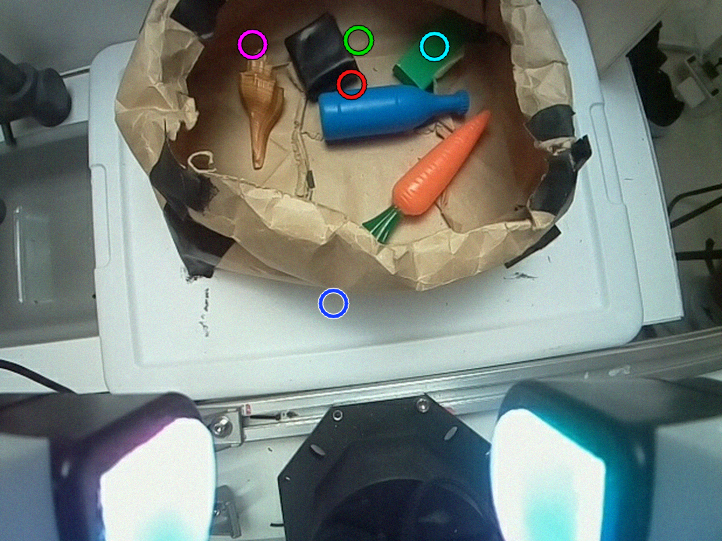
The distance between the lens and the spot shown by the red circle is 30.2 centimeters.
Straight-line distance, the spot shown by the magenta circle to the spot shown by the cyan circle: 14.1 centimeters.
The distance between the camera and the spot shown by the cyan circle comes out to 29.3 centimeters.
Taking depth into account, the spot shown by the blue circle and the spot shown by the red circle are 17.1 centimeters apart.
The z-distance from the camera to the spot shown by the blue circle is 28.3 centimeters.
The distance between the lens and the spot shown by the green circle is 30.4 centimeters.
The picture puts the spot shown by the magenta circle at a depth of 29.7 centimeters.
